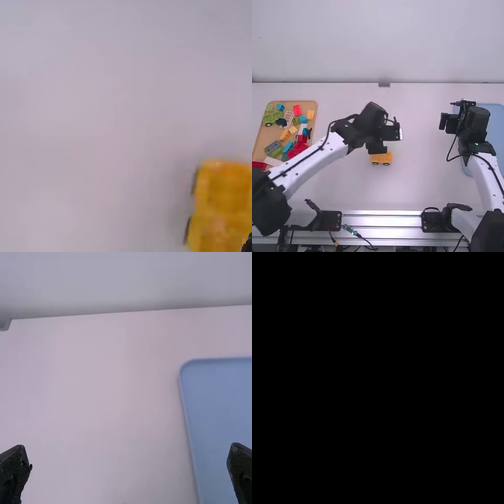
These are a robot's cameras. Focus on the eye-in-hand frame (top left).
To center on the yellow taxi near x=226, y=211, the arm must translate right.
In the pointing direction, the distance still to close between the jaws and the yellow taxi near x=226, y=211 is 10.8 centimeters.
